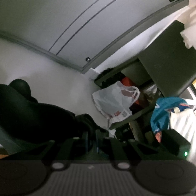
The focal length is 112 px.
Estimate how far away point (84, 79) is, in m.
0.744
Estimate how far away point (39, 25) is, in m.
0.390
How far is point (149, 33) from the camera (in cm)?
52.1
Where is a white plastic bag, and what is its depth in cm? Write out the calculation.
Position in the image: (114, 102)
Endpoints: (100, 112), (138, 89)
Apparent size = √((138 − 100)² + (112 − 89)²) = 44 px
Physical size ≈ 26.2 cm
Depth = focal length × physical size ÷ apparent size = 112 × 26.2 ÷ 44 = 66.7 cm
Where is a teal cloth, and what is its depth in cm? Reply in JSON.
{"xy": [165, 113], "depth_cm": 41.1}
